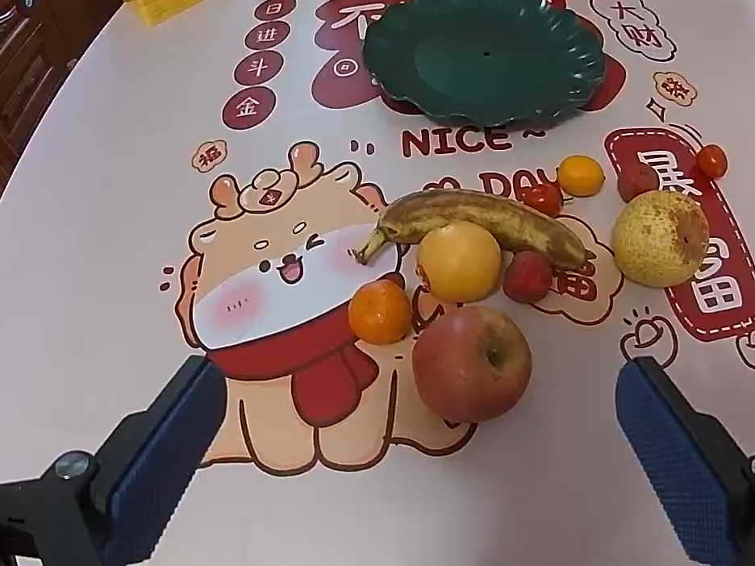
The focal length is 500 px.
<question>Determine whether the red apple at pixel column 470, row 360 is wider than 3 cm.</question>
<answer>yes</answer>
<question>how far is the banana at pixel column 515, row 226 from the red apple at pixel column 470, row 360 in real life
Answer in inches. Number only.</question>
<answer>4.4</answer>
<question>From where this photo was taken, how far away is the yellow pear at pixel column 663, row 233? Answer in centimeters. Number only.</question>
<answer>29.1</answer>
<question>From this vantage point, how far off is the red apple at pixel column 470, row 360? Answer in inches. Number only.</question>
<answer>9.9</answer>
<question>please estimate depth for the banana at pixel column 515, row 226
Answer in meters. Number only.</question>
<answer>0.330</answer>
